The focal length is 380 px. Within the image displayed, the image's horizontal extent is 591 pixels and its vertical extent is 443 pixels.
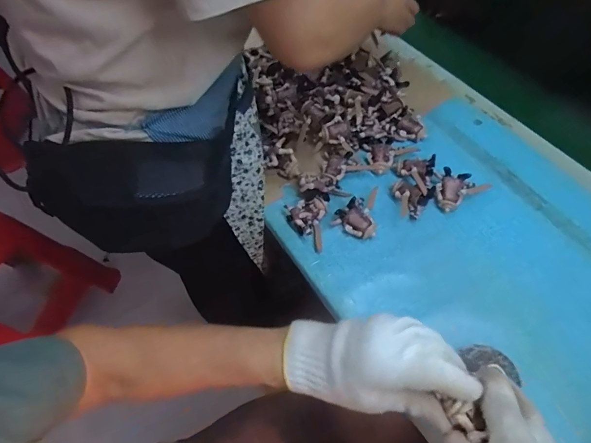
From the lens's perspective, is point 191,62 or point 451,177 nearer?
point 191,62

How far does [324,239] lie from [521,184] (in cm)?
31.3

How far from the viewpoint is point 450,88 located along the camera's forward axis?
2.304 feet

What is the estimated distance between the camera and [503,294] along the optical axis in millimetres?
496

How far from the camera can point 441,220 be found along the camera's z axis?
21.48 inches

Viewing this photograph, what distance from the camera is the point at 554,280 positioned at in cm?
49.5

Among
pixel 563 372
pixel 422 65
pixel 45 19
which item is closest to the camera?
pixel 45 19

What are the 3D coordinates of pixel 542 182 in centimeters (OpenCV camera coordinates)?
(37.8, -5.9, 57.4)

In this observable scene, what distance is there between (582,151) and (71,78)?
1.025 m

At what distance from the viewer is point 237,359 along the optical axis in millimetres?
365

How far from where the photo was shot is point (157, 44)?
0.373 meters

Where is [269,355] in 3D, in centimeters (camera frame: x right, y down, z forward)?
(-2.4, 12.7, 36.6)

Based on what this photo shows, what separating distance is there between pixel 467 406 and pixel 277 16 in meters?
0.365

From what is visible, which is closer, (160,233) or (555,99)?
(160,233)

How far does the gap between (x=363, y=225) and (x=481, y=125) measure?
0.289 m

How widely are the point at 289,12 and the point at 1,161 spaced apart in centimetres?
160.8

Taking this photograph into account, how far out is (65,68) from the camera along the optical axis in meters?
0.384

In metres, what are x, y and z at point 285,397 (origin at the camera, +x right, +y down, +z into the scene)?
(-0.014, 0.272, 0.595)

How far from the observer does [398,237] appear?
0.542 m

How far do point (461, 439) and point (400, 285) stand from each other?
0.227 metres

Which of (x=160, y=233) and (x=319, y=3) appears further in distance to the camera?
(x=160, y=233)

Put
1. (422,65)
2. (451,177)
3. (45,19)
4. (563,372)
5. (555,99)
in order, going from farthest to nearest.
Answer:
1. (555,99)
2. (422,65)
3. (451,177)
4. (563,372)
5. (45,19)

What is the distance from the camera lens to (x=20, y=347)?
33.3 cm
